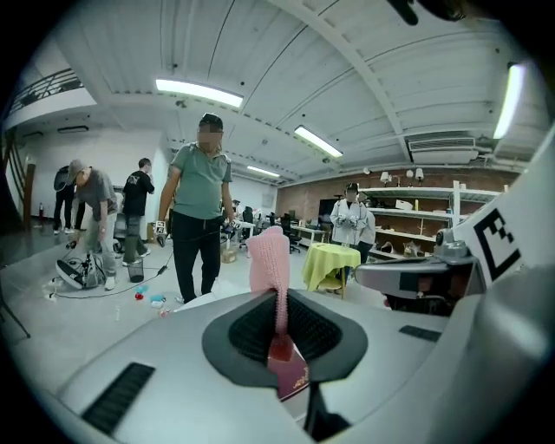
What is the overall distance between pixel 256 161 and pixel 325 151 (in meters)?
2.478

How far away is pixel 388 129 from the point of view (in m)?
1.690

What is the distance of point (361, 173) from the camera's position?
3156 millimetres

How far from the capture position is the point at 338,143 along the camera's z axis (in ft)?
8.624

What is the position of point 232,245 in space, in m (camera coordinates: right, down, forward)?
(-1.323, 0.601, 3.551)

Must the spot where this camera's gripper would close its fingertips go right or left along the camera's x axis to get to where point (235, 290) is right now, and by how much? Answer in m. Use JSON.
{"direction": "left", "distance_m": 0.182}

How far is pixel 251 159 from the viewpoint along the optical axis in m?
4.364

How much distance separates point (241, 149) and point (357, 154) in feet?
10.960

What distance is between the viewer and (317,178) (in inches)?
173.63

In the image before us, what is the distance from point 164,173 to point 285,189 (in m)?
4.716

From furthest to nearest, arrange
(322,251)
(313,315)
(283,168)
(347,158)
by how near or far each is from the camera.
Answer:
(283,168) → (347,158) → (322,251) → (313,315)

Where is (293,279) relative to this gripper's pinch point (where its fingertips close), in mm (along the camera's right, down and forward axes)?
(226, 892, 2031)

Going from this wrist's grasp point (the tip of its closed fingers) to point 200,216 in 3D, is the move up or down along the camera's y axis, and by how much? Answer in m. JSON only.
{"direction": "up", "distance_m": 0.112}

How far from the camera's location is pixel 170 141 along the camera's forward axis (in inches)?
115.90

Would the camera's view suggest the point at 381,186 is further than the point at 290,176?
No

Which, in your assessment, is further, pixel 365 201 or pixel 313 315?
pixel 365 201

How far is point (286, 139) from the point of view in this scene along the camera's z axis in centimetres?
276.5

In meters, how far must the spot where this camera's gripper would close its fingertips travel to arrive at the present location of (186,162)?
1.022

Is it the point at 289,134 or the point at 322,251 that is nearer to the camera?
the point at 322,251

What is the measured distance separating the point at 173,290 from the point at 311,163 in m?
4.562

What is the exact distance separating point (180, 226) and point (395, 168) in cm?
402.8

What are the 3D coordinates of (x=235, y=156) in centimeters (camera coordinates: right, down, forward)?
(-153.4, -235.7, 411.2)

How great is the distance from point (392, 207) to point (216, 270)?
3.075 metres

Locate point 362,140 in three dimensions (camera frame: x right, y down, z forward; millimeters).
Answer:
(1759, -1816, 2256)

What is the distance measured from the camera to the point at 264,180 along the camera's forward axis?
223.39 inches

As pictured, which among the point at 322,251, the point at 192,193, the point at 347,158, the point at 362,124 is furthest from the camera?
the point at 347,158

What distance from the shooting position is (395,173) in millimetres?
2404
